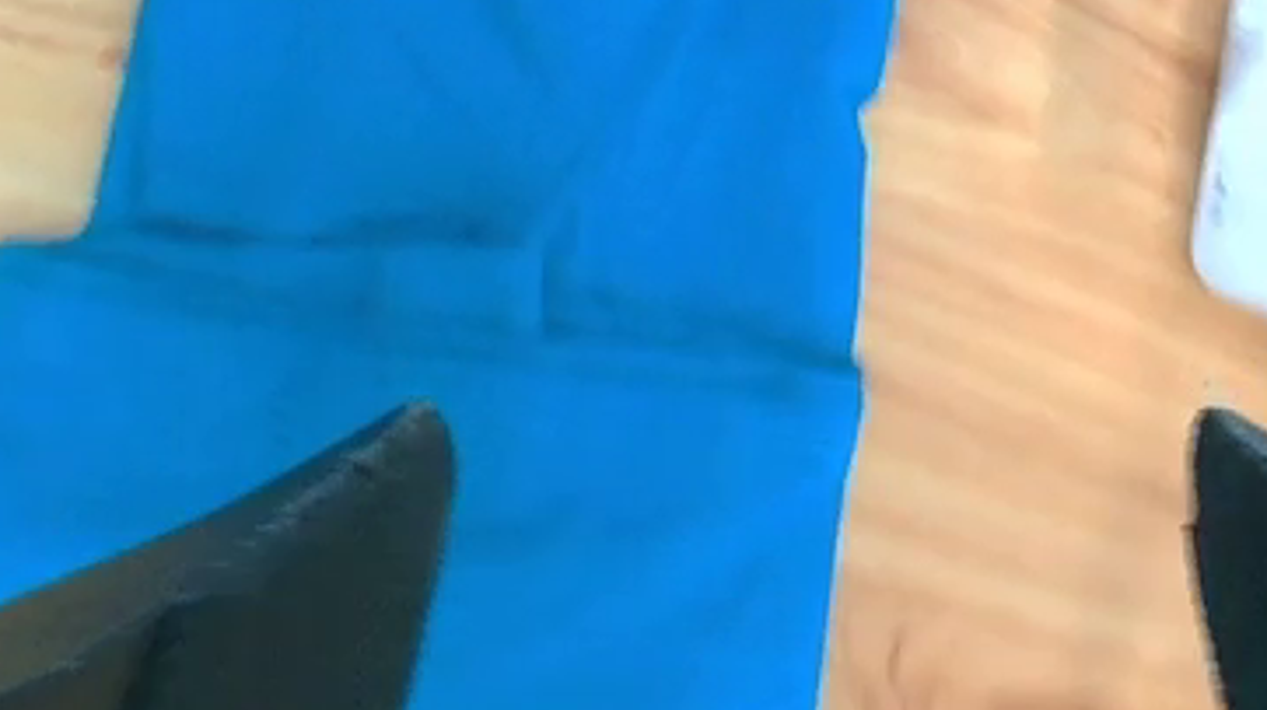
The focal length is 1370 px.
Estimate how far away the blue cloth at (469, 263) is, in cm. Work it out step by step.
Real size ≈ 18.1 cm
Edges: (99, 200), (851, 329)
Size in the image = √((851 - 99)² + (329 - 200)²) = 763 px
Depth = focal length × real size / size in the image = 1370 × 18.1 / 763 = 32.5 cm
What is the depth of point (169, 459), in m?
0.286
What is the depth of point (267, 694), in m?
0.102
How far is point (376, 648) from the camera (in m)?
0.126
